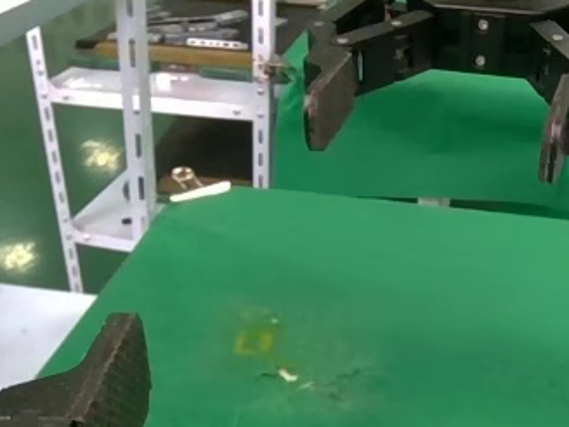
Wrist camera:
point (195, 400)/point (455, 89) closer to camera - Point (195, 400).
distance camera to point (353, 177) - 1390mm.
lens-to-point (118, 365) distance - 138mm.
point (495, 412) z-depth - 566mm.
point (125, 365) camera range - 142mm.
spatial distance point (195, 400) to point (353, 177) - 867mm.
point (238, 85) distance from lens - 1492mm.
